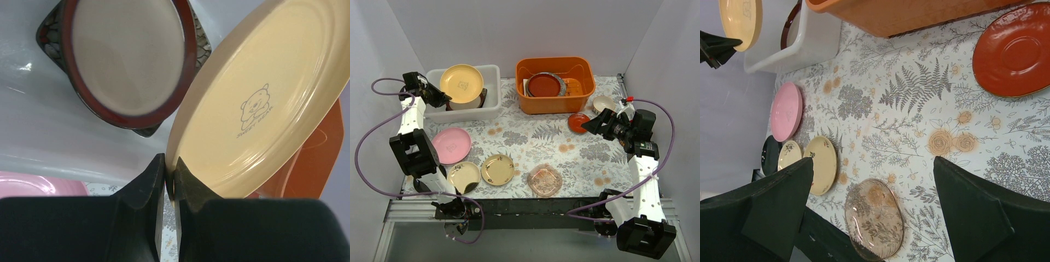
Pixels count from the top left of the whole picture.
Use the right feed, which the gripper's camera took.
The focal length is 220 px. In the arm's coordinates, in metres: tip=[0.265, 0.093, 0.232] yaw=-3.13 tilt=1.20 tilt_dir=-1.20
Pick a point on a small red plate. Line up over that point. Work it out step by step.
Small red plate: at (1014, 52)
Going straight down, the gripper lands at: (977, 168)
Offset right in the picture ≈ 0.066 m
Offset up in the picture ≈ 0.151 m
Picture right, in the arm's axes = (cos(yaw), sin(yaw)) = (cos(-3.13), sin(-3.13)) = (-1.000, -0.012)
Picture up, in the arm's axes = (-sin(yaw), cos(yaw)) = (0.012, -1.000)
Move = offset right × picture right + offset up × picture up = 0.066 × (-1.000, -0.012) + 0.151 × (0.012, -1.000) = (-0.064, -0.152) m
Goal = tip + move = (0.265, 0.093) + (-0.064, -0.152) = (0.201, -0.059) m
Length of the move = √((-0.064)² + (-0.152)²) = 0.165 m
Lined up before moving (within 0.02 m)? 0.165 ≥ 0.02, so no
